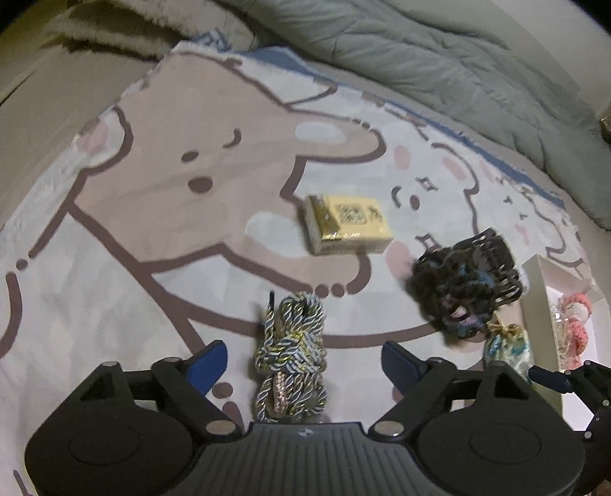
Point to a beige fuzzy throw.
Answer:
(114, 34)

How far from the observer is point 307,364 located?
171mm

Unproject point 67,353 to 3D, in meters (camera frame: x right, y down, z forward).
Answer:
(-0.176, 0.055, 0.150)

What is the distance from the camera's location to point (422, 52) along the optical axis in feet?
1.492

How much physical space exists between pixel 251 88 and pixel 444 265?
33.5 cm

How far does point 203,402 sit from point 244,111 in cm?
35.0

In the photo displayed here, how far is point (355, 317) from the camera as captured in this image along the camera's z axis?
232mm

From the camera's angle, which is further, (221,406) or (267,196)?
(267,196)

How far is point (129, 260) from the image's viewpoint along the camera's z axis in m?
0.197

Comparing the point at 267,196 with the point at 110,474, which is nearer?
the point at 110,474

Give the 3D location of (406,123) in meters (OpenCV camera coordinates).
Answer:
(0.159, -0.246, 0.382)

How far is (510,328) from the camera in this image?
0.236 metres

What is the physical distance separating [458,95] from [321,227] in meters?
0.578

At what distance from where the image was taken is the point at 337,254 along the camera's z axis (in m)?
0.255

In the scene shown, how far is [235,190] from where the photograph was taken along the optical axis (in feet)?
0.845

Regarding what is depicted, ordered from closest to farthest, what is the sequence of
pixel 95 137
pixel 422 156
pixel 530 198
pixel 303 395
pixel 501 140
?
1. pixel 303 395
2. pixel 95 137
3. pixel 422 156
4. pixel 530 198
5. pixel 501 140

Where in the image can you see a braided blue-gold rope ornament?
[294,355]

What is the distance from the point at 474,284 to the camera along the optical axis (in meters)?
0.217

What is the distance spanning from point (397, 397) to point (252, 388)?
115 millimetres

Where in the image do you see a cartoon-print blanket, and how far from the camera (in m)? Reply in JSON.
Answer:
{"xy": [152, 190], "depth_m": 0.231}
